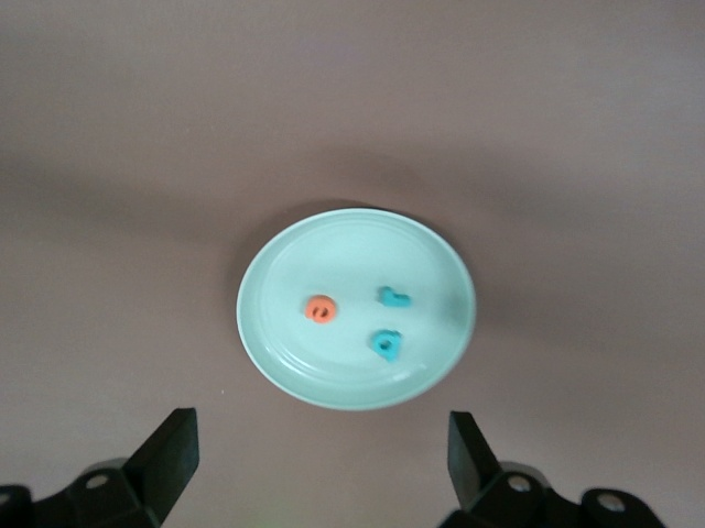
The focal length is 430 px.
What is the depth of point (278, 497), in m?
0.50
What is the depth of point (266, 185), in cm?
33.4
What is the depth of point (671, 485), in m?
0.50
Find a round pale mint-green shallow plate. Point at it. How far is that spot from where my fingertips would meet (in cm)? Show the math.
Where the fingertips would meet: pixel (327, 420), depth ≈ 16.4 cm
Round pale mint-green shallow plate: pixel (344, 253), depth ≈ 35.5 cm
Ahead = object depth − fingertip depth = 35.5 − 16.4 = 19.1 cm
Right of the fingertips ≈ 0.2 cm
Down from the fingertips ≈ -7.0 cm
Straight-line distance = √(ahead² + right² + down²) = √(19.1² + 0.2² + (-7.0)²) = 20.3 cm
